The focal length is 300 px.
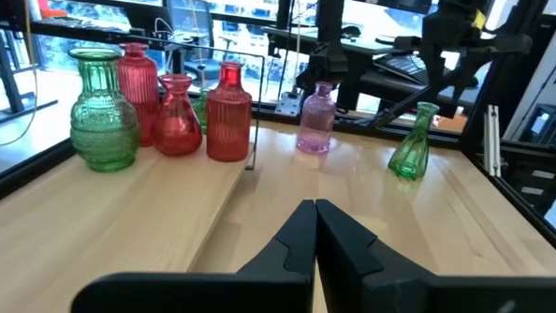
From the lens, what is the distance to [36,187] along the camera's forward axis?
1.053 ft

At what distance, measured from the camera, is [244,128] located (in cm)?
41.0

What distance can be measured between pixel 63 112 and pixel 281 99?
247.0cm

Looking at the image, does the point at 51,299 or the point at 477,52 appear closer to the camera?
the point at 51,299

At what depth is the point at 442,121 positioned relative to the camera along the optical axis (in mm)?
852

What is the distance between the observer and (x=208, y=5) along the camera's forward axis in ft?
9.66

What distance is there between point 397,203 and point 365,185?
59mm

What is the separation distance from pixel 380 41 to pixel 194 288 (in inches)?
49.46

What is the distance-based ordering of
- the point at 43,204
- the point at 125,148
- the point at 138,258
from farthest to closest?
the point at 125,148
the point at 43,204
the point at 138,258

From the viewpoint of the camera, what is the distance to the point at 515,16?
1.719 ft

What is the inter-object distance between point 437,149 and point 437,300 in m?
0.71

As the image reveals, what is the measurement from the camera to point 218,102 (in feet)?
1.26

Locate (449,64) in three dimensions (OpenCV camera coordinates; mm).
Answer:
(289, -155, 501)

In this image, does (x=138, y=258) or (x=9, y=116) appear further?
(x=9, y=116)

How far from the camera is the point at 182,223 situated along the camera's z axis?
298 millimetres

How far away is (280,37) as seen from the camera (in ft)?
3.55

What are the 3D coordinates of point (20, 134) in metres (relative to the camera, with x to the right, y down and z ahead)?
(-1.783, -0.152, 2.113)

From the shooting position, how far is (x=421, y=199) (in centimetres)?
47.2

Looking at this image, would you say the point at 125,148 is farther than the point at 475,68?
No

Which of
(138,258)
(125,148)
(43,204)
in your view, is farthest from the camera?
(125,148)

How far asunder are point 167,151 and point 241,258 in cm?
17.8

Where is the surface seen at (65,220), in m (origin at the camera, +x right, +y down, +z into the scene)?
(-0.198, 0.060, 0.284)

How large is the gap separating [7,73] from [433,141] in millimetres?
2972
